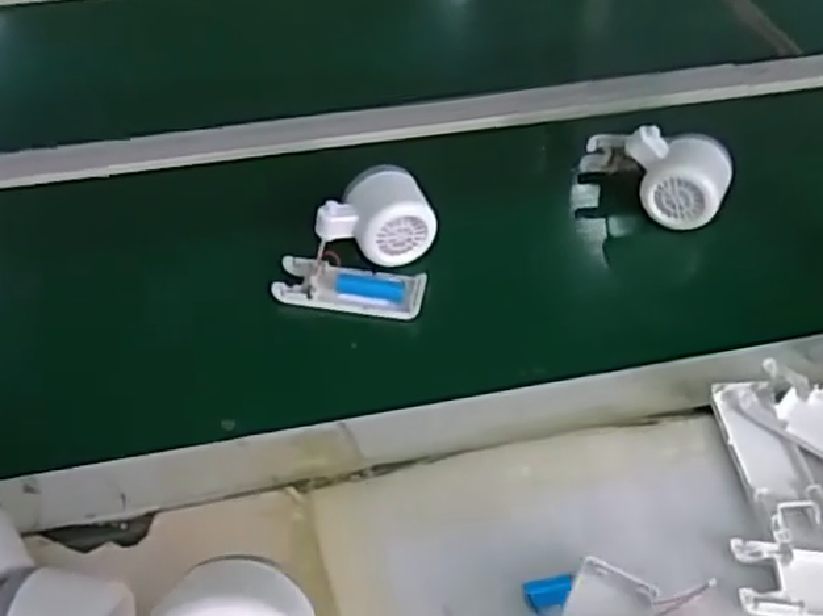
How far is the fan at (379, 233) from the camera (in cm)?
65.9
